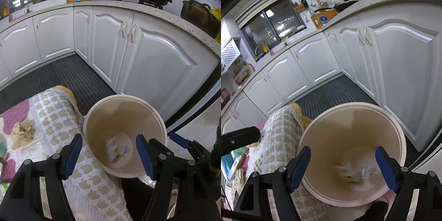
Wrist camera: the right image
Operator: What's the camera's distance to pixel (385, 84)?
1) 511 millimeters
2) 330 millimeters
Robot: 1) 511 millimeters
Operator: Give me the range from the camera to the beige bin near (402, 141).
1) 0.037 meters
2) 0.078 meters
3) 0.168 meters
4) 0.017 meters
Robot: 3) 0.168 meters
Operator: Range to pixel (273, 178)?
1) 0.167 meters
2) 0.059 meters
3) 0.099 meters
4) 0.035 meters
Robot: 2) 0.059 meters
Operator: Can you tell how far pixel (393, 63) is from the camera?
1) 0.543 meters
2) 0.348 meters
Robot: 2) 0.348 meters
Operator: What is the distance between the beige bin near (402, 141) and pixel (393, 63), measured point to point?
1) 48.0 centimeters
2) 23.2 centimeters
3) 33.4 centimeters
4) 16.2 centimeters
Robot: 3) 33.4 centimeters
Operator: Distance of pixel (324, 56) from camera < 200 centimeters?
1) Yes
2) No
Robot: 1) Yes
